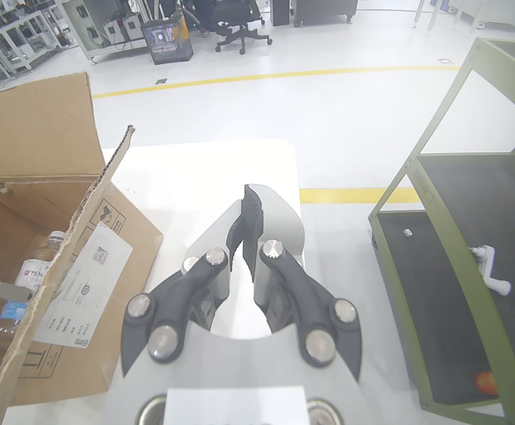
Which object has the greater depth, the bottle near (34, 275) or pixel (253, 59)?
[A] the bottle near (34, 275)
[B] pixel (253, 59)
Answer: B
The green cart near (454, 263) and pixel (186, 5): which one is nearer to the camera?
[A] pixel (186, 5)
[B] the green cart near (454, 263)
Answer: B
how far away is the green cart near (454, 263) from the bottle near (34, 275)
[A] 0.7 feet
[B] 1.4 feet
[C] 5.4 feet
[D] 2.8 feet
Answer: D
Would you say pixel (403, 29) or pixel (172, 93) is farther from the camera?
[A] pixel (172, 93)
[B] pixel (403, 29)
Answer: B
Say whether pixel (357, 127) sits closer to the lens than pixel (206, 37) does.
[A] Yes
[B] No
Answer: A
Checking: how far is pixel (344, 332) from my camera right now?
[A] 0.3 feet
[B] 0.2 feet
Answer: B
